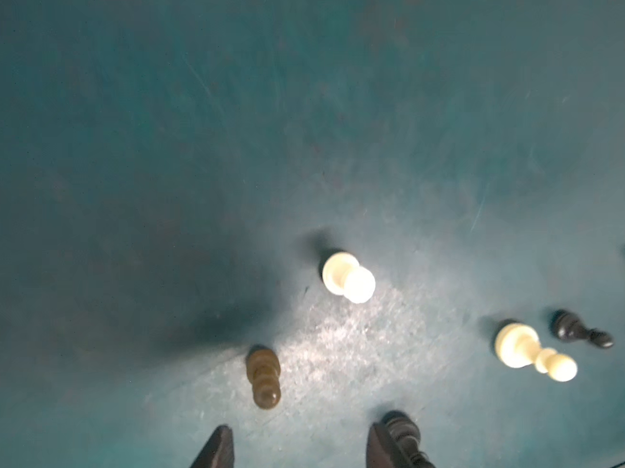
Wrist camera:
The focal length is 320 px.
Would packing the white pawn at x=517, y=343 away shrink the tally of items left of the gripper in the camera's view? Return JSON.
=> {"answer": "no"}
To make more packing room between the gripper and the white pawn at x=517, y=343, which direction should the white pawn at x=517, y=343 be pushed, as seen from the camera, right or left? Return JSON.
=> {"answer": "right"}
